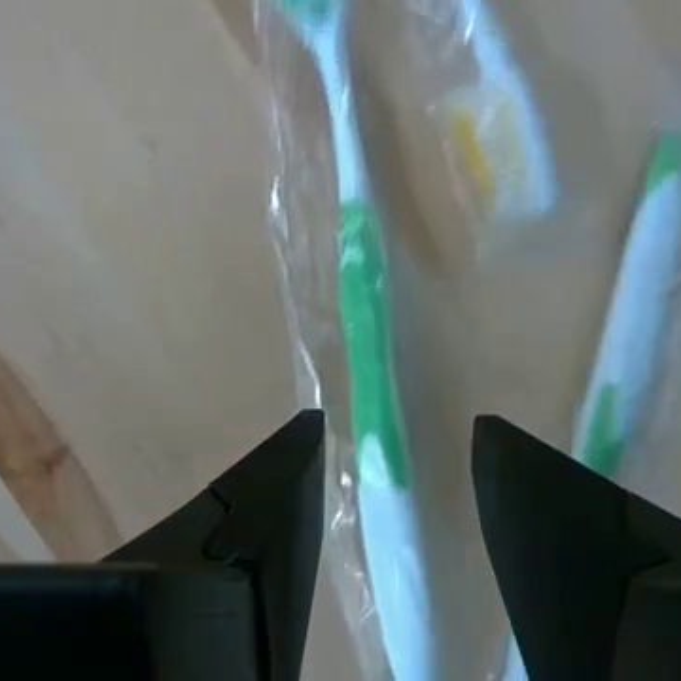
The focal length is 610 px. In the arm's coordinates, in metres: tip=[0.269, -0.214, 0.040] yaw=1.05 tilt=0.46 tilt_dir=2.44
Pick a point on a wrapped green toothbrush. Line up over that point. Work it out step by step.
Wrapped green toothbrush: at (373, 407)
Spot straight below the gripper: (381, 443)
Error right in the image ≈ -0.001 m
Error up in the image ≈ 0.008 m
Image right, in the arm's axes = (cos(yaw), sin(yaw)) = (cos(1.05), sin(1.05)) = (0.498, 0.867)
Image up, in the arm's axes = (-sin(yaw), cos(yaw)) = (-0.867, 0.498)
Move = error right × image right + error up × image up = -0.001 × (0.498, 0.867) + 0.008 × (-0.867, 0.498) = (-0.007, 0.003) m
New position = tip + move = (0.269, -0.214) + (-0.007, 0.003) = (0.262, -0.211) m
Length of the move = √((-0.007)² + 0.003²) = 0.008 m
Lined up already (within 0.02 m)? 0.008 < 0.02, so yes
